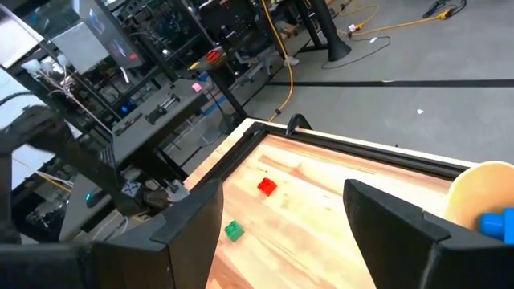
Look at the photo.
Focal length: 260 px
* **forward gap from fingertips along the gripper's axis to the tan plastic bin at (x=482, y=189):** 14.9 centimetres.
* **lateral correction for the blue plastic brick at (x=497, y=222):** Right.
* **side shift to align with the tan plastic bin at (x=482, y=189):** Right: 22.7 centimetres.
* **remaining TCP advance to the blue plastic brick at (x=497, y=222):** 13.4 centimetres.
* **wrist image vertical delta from the gripper's centerline to the blue plastic brick at (x=497, y=222):** Down: 11.9 centimetres.
